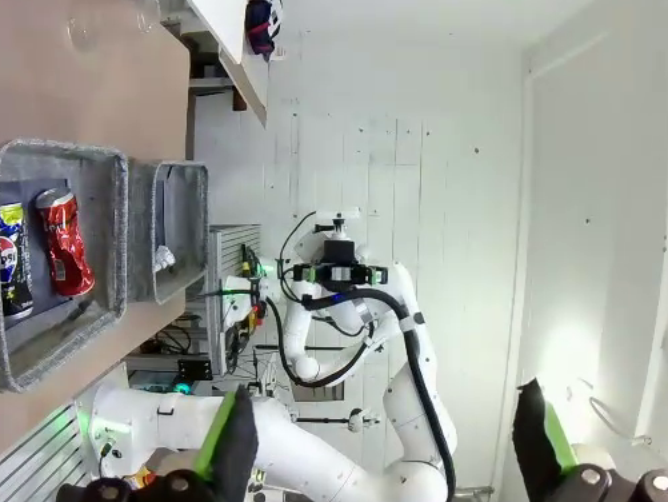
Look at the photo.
Would you say the point at 176,242 sits under 180 cm away from the camera? Answer yes or no. Yes
How far is it from the point at 176,242 over to the point at 86,4? ~52.5 cm
Say which is nearer to the lens: the point at 356,131 or the point at 86,4. The point at 86,4
How distant is the point at 16,71 from the point at 356,131? ~313.1 cm
The point at 119,405 and the point at 504,198: distance? ~323.0 cm
Estimate depth: the point at 504,198. ~350.2 cm
What's the camera's distance to the point at 16,71? ~42.7 cm
